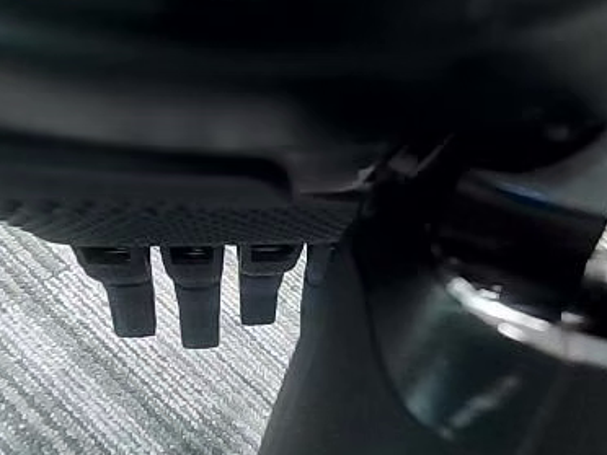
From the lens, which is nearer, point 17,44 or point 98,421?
point 17,44

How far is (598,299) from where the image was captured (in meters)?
0.07

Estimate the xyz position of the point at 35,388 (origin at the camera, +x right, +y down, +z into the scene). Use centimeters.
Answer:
(-11.1, 6.6, 19.0)

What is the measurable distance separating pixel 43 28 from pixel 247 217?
0.135 feet

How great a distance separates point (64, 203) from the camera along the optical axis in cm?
6.9

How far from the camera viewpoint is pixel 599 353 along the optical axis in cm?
5.5

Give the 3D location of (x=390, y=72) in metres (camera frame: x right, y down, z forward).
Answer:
(0.008, -0.015, 0.053)

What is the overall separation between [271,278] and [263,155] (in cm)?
8.3

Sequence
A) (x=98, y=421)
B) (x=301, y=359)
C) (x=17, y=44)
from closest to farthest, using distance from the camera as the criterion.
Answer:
(x=17, y=44), (x=301, y=359), (x=98, y=421)

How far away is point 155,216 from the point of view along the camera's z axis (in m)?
0.08

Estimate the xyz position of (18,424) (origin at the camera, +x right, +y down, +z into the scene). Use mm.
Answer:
(-113, 78, 180)

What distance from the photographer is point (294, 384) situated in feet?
0.22

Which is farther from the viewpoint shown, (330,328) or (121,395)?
(121,395)

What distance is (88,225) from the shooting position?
3.15 inches

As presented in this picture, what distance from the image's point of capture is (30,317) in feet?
0.68

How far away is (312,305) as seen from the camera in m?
0.07

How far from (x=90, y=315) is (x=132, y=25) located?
19.8 cm

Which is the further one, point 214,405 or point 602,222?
point 214,405

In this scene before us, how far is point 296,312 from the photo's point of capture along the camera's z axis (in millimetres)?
251

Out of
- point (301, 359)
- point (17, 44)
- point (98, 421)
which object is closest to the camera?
point (17, 44)

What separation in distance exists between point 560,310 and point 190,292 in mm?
104

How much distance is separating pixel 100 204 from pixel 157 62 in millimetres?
29
